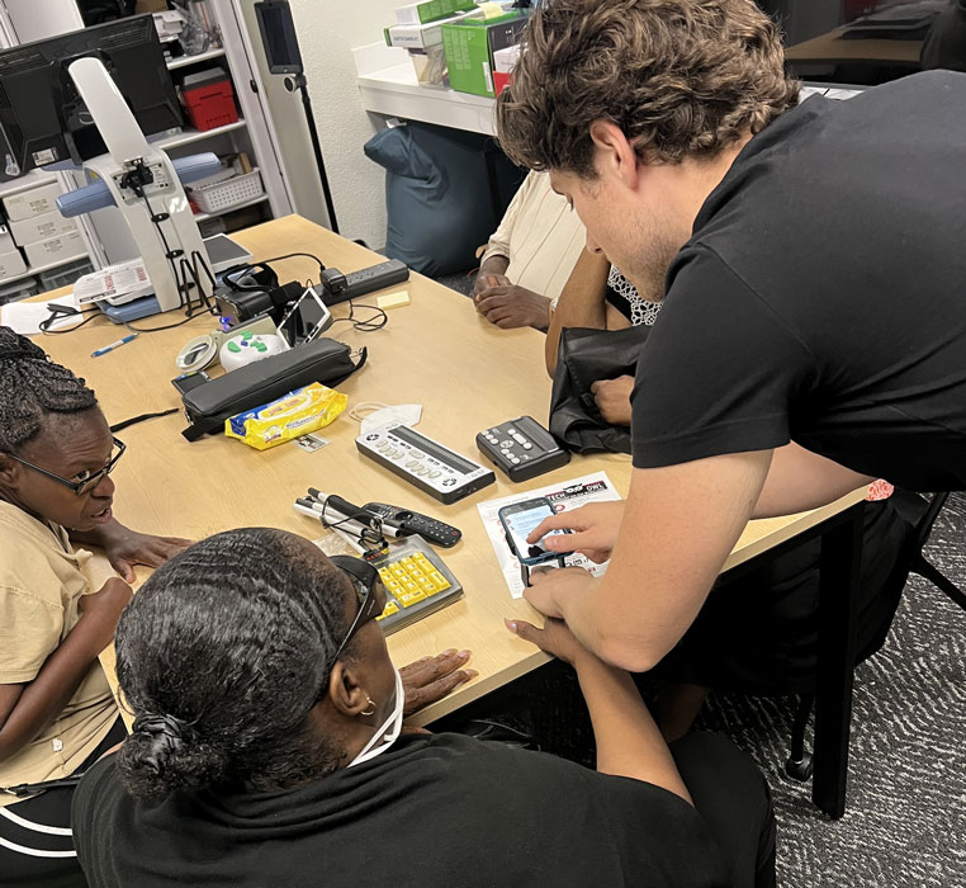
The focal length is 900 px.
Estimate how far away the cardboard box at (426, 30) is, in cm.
352.9
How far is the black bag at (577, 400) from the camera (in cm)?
150.5
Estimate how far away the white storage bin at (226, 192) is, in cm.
430.5
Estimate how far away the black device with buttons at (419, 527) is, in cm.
137.7
